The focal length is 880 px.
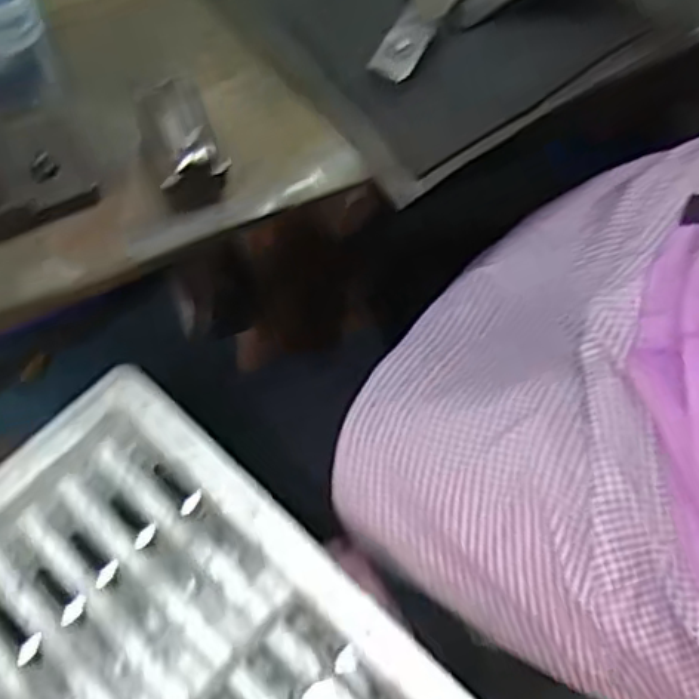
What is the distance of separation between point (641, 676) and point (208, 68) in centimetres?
46.3

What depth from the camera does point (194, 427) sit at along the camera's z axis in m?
0.645

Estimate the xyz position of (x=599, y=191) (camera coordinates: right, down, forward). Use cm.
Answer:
(20.7, -13.5, 74.0)

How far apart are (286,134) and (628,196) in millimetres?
291

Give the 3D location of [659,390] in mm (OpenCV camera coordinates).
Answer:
(177, 20, 527)

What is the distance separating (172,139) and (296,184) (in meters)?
0.091

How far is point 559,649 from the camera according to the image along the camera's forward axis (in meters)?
0.563

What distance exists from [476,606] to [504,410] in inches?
4.80

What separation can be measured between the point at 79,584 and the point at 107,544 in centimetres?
3.1

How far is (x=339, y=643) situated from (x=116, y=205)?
1.052ft

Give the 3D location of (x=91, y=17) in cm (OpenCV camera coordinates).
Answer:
(-19.2, -24.7, 61.8)

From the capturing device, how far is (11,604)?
0.614 meters

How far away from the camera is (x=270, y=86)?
575mm

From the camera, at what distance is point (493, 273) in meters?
0.724

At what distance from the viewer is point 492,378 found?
24.35 inches

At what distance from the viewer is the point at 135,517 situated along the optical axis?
0.648 metres

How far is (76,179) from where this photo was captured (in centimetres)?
53.0

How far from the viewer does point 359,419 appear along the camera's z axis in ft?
2.023
